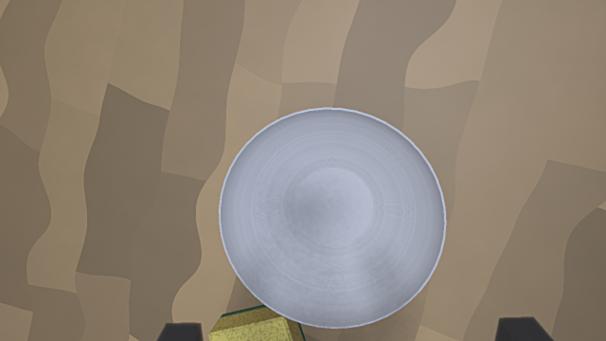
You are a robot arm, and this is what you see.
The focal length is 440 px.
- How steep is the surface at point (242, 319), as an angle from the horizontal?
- 90°.
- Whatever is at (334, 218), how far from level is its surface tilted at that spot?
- 0°.
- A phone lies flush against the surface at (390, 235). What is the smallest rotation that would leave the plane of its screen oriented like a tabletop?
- 35°.
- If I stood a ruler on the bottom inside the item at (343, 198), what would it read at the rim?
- 4.6 cm.
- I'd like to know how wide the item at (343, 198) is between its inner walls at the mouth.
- 15.4 cm.
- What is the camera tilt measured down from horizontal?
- 77°.
